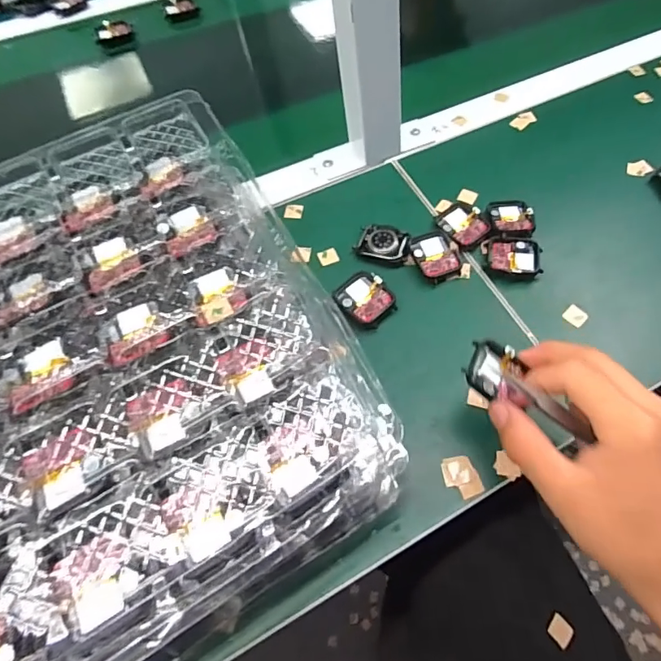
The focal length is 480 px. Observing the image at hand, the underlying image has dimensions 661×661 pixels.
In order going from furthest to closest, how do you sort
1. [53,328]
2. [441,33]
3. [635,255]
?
[441,33]
[635,255]
[53,328]

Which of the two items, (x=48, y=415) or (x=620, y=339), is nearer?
(x=48, y=415)

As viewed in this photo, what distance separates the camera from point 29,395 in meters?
0.281

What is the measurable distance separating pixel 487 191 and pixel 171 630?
15.35 inches

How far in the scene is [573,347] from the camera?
0.886 ft

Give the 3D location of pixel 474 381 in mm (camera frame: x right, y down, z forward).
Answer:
(88, 29, 282)

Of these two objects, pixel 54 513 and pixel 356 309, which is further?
pixel 356 309

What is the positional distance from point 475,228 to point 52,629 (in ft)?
1.176

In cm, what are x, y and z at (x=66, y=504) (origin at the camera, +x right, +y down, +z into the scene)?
(-12.0, 7.8, 25.8)

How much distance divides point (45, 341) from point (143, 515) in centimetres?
11.6

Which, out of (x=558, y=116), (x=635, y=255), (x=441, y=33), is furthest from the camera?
(x=441, y=33)

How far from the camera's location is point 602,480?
235 mm

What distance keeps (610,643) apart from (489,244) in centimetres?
31.0

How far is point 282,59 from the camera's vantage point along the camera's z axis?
764 mm

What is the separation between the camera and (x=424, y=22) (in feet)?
4.014

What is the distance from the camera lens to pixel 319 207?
1.459 feet

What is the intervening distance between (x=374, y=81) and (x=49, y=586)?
377 mm

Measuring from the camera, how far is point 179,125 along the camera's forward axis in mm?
346

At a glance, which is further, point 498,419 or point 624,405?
point 498,419

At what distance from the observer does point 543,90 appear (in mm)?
475

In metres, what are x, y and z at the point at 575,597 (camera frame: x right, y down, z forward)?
(0.183, 0.194, 0.356)

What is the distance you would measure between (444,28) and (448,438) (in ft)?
4.266

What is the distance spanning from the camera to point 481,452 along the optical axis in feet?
1.059
